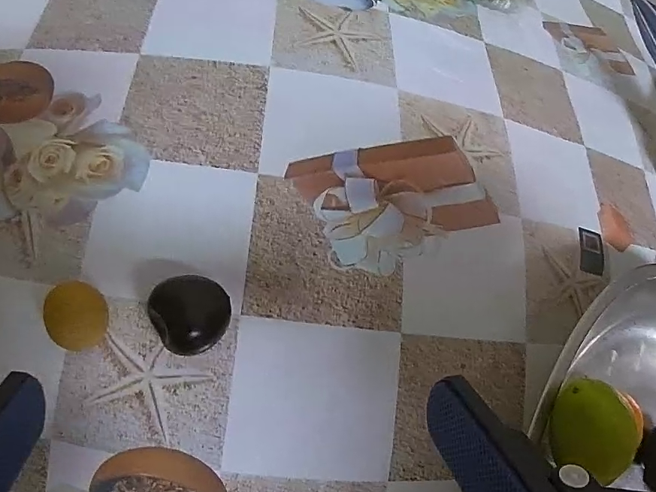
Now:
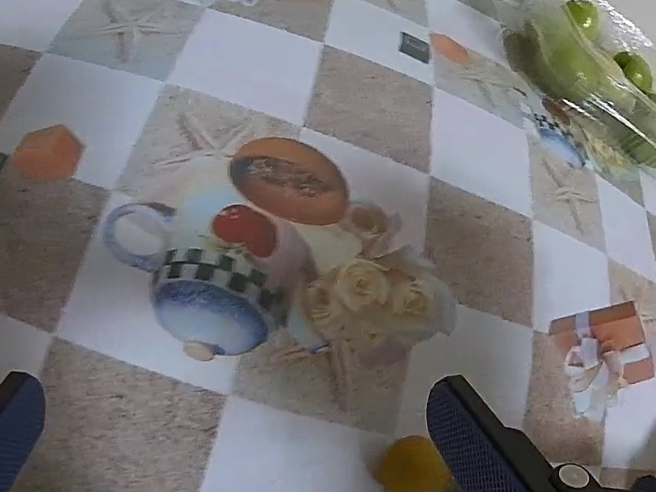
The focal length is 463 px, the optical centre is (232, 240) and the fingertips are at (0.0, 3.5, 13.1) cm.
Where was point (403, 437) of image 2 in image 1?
[61, 283]
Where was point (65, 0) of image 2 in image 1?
out of view
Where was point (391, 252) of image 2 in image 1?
[84, 128]
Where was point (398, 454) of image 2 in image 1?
[54, 298]
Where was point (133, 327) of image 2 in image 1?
out of view
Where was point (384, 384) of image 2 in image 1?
[67, 242]
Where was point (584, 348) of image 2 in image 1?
[350, 190]
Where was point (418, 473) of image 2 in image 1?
[73, 315]
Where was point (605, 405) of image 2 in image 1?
[398, 255]
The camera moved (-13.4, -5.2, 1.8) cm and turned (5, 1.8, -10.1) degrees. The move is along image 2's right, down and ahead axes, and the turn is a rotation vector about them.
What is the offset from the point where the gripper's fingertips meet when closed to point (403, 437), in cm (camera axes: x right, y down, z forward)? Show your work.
In image 1: (61, 283)
Lens distortion: too large to triangulate
Depth by eye: about 14.6 cm
Right of the camera: about 6.1 cm
Down from the camera: about 7.0 cm
From the fingertips = (right, down, depth) - fingertips = (6.1, 7.0, 14.6) - (0.0, 3.5, 13.1) = (6.1, 3.5, 1.5) cm
Between the fingers? no
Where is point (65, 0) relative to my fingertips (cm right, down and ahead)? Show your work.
In image 1: out of view, so can't triangulate
Depth by eye: about 22.4 cm
Right of the camera: about -9.4 cm
Down from the camera: about -13.6 cm
From the fingertips = (right, down, depth) - fingertips = (-9.4, -13.6, 22.4) - (0.0, 3.5, 13.1) = (-9.4, -17.1, 9.3) cm
Between the fingers? no
